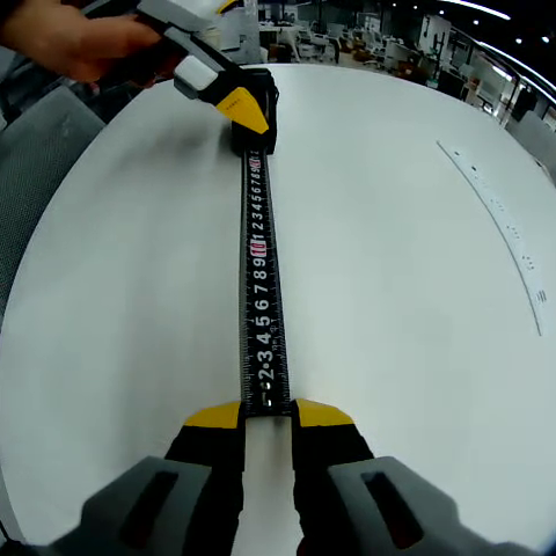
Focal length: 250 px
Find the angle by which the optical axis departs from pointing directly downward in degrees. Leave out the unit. 28
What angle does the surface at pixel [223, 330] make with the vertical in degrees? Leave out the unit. 90
